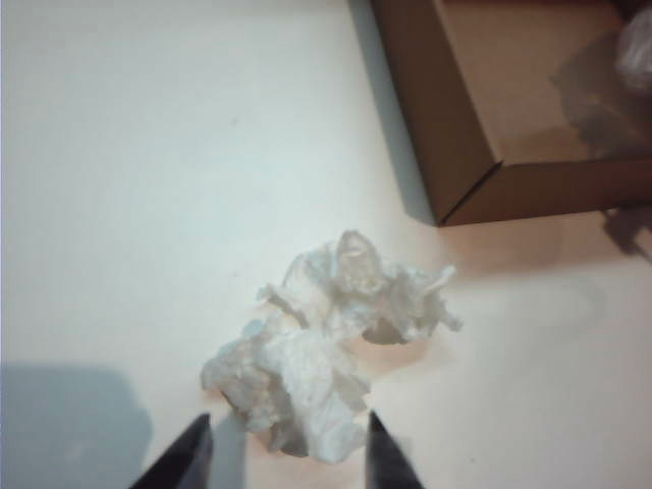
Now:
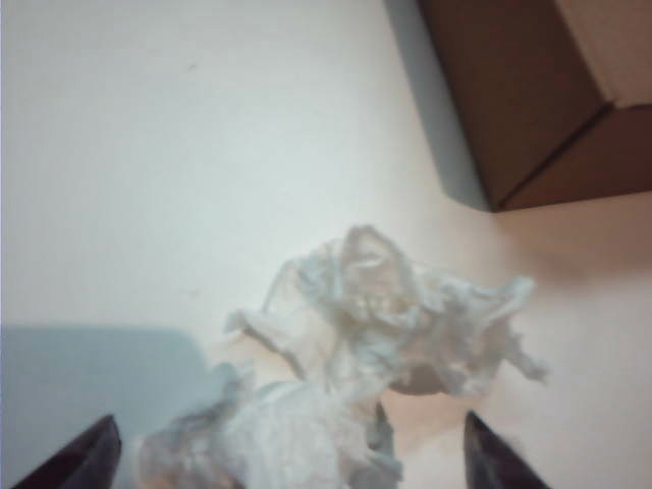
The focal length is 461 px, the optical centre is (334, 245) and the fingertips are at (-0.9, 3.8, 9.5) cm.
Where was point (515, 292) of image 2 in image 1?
[443, 274]
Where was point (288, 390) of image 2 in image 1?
[300, 333]
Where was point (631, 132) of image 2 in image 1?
[517, 179]
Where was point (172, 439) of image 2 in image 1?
[228, 357]
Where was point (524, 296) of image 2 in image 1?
[448, 276]
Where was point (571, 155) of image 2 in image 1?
[481, 192]
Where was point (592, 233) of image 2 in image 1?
[502, 243]
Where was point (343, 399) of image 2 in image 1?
[334, 341]
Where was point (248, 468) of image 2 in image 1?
[281, 366]
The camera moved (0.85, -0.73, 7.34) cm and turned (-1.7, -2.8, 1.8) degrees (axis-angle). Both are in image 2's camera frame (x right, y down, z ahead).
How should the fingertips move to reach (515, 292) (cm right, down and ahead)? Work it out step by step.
Same point in image 1: (443, 274)
Lens distortion: small
Corrected for the turn = (443, 274) rotated by (1.7, 2.8, -1.8) degrees = (468, 257)
Disparity in x = 468 - 515 = -47 px
Pixels from centre = 468 - 334 = 134 px
Depth = (focal length * move right - pixels from centre * move ahead) / disparity = (461 * 0.85 - 134 * 7.34) / (-47) = (391.85 - 983.56) / (-47) = -591.71 / (-47) = 12.6 cm
Right of the camera = (x - centre x) * depth / focal length = (515 - 334) * 12.6 / 461 = 4.9 cm
Down from the camera = (y - centre y) * depth / focal length = (292 - 245) * 12.6 / 461 = 1.3 cm
From the fingertips = (right, down, depth) - fingertips = (4.9, 1.3, 12.6) - (-0.9, 3.8, 9.5) = (5.8, -2.5, 3.1) cm
Between the fingers? no
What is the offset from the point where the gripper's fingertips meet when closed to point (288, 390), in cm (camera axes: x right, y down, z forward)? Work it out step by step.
Same point in image 1: (300, 333)
Lens distortion: small
Corrected for the turn = (300, 333) rotated by (1.7, 2.8, -1.8) degrees = (325, 319)
Disparity in y = 319 - 390 = -71 px
Pixels from centre = 319 - 245 = 74 px
Depth = (focal length * move down - pixels from centre * move ahead) / disparity = (461 * (-0.73) - 74 * 7.34) / (-71) = (-336.53 - 543.16) / (-71) = -879.69 / (-71) = 12.4 cm
Right of the camera = (x - centre x) * depth / focal length = (288 - 334) * 12.4 / 461 = -1.2 cm
Down from the camera = (y - centre y) * depth / focal length = (390 - 245) * 12.4 / 461 = 3.9 cm
From the fingertips = (right, down, depth) - fingertips = (-1.2, 3.9, 12.4) - (-0.9, 3.8, 9.5) = (-0.3, 0.1, 2.9) cm
Between the fingers? no
